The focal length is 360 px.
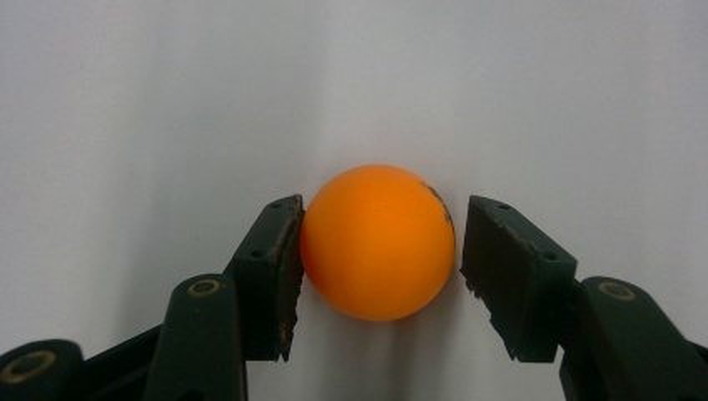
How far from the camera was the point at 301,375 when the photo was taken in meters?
0.12

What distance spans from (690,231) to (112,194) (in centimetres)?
19.5

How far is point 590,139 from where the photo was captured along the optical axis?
0.393 feet

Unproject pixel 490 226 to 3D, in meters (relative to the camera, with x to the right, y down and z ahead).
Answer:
(0.031, 0.006, 0.082)

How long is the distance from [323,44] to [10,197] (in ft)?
0.41

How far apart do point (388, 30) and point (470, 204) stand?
0.07m

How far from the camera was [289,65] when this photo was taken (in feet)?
0.43

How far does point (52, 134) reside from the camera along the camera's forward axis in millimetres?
132

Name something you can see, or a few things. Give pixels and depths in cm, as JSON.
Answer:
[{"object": "orange ball", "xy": [378, 243], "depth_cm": 7.2}]

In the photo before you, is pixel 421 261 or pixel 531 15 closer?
pixel 421 261

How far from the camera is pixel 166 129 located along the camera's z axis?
0.13 meters

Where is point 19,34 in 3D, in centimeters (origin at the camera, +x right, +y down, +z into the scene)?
(-12.7, -6.3, 13.7)

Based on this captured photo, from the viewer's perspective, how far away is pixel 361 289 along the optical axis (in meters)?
0.07

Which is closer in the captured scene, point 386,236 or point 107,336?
point 386,236

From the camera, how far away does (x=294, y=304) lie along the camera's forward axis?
0.276 ft

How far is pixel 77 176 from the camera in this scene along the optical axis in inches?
5.09

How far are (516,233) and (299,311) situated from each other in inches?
2.92
